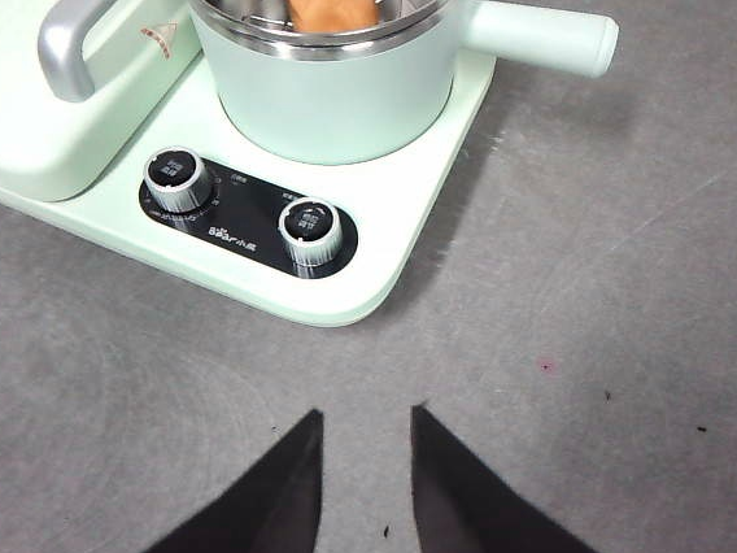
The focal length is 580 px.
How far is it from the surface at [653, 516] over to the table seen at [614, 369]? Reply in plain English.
From the surface at [653, 516] to the table seen at [614, 369] it is 3.2 inches.
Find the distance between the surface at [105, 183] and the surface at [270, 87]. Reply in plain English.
A string stretched from the surface at [105, 183] to the surface at [270, 87] would measure 4.7 inches.
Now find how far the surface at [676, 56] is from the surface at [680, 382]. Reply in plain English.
Going straight from the surface at [680, 382] to the surface at [676, 56] covers 10.9 inches.
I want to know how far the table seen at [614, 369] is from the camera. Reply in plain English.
In this image, the depth of the table seen at [614, 369] is roughly 13.7 inches.
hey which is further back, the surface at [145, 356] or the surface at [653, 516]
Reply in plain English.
Between the surface at [145, 356] and the surface at [653, 516], the object deeper in the scene is the surface at [145, 356].
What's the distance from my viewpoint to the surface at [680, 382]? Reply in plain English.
Along the camera's viewing axis, the surface at [680, 382] is 13.5 inches out.
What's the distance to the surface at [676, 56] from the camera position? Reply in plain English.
The range from the camera to the surface at [676, 56] is 18.6 inches.
